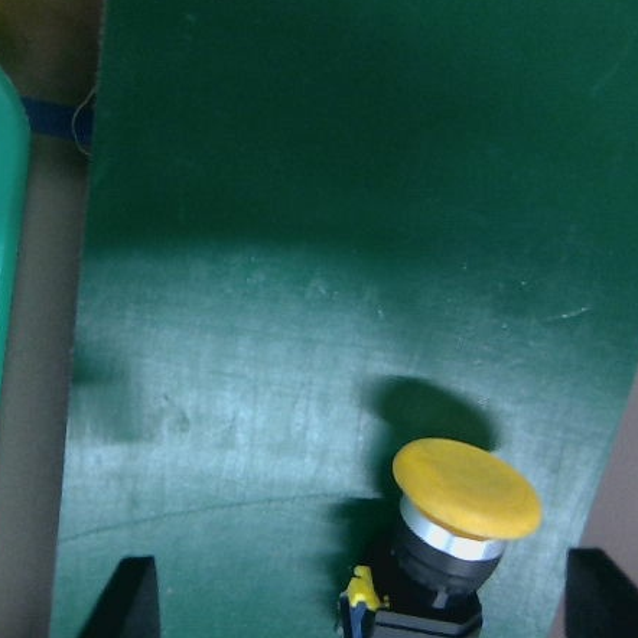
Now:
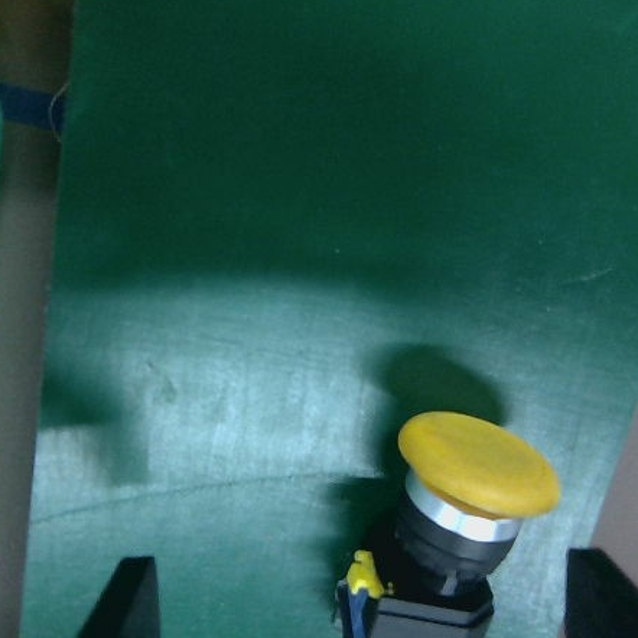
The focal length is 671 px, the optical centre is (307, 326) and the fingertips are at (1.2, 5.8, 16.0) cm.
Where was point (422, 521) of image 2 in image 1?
[414, 541]
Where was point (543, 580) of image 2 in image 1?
[531, 592]
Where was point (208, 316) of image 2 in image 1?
[219, 354]
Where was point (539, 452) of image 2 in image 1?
[524, 476]
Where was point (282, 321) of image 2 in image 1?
[286, 357]
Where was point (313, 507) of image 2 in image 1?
[316, 525]
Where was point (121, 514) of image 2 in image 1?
[140, 533]
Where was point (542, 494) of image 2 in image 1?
[524, 517]
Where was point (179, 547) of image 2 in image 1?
[193, 562]
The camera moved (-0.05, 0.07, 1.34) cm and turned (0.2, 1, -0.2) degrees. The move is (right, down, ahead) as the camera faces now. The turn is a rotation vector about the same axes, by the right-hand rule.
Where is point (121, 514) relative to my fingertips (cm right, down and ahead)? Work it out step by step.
Same point in image 1: (140, 533)
Lens distortion: too large to triangulate
Depth by eye ≈ 16.7 cm
Right of the camera = (x - centre x) * depth / focal length = (121 - 307) * 16.7 / 671 = -4.6 cm
Down from the camera = (y - centre y) * depth / focal length = (514 - 326) * 16.7 / 671 = 4.7 cm
Offset = (right, down, depth) - fingertips = (-4.6, 4.7, 16.7) - (1.2, 5.8, 16.0) = (-5.8, -1.1, 0.7) cm
Would closing now pinch that exact spot? no
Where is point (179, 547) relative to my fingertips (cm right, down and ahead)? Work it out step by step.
Same point in image 1: (193, 562)
Lens distortion: too large to triangulate
Depth by eye ≈ 17.2 cm
Right of the camera = (x - centre x) * depth / focal length = (179 - 307) * 17.2 / 671 = -3.3 cm
Down from the camera = (y - centre y) * depth / focal length = (547 - 326) * 17.2 / 671 = 5.7 cm
Offset = (right, down, depth) - fingertips = (-3.3, 5.7, 17.2) - (1.2, 5.8, 16.0) = (-4.5, -0.1, 1.2) cm
Would closing now pinch that exact spot? maybe
